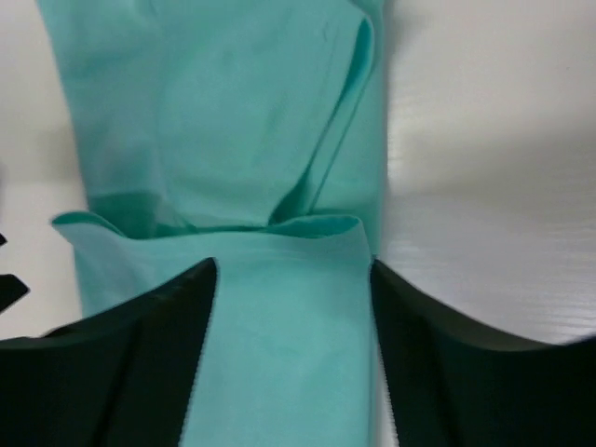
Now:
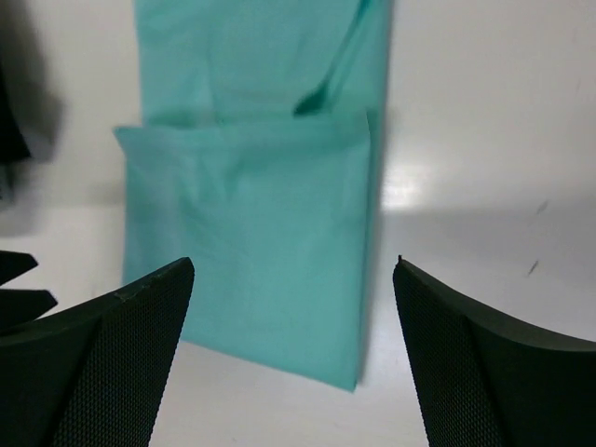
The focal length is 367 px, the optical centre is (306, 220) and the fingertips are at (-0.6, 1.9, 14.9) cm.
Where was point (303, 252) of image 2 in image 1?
[294, 374]
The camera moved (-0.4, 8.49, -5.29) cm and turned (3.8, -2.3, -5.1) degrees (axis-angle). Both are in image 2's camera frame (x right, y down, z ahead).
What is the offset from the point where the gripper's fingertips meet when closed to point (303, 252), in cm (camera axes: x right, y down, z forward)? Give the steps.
In image 1: (294, 374)
Lens distortion: small
Without the rotation = (294, 374) rotated by (-3.8, 2.3, 5.1) degrees = (293, 402)
Parallax in y = 402 - 252 = 150 px
Pixels from centre = 402 - 220 = 182 px
Depth = (focal length × move down - pixels from centre × move ahead) / parallax = (367 × 8.49 - 182 × (-5.29)) / 150 = (3115.83 - (-962.78)) / 150 = 4078.61 / 150 = 27.2 cm
Right of the camera = (x - centre x) × depth / focal length = (303 - 306) × 27.2 / 367 = -0.2 cm
Down from the camera = (y - centre y) × depth / focal length = (252 - 220) × 27.2 / 367 = 2.4 cm
From the fingertips = (right, down, depth) - fingertips = (-0.2, 2.4, 27.2) - (-0.6, 1.9, 14.9) = (0.4, 0.5, 12.3) cm
Between the fingers? no
